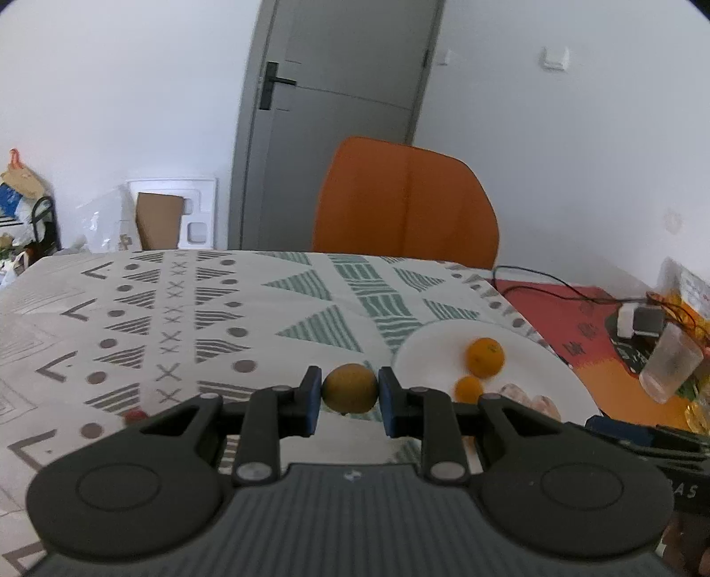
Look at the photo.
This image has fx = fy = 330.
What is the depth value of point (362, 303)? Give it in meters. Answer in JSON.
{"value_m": 0.367}
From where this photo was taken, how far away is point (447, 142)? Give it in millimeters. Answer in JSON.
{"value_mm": 1304}
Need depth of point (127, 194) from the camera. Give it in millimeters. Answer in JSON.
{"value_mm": 1210}
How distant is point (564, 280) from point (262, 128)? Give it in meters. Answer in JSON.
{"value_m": 1.354}
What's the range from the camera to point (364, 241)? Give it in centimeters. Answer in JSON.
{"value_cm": 68.1}
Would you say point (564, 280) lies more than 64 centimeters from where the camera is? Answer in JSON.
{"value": true}
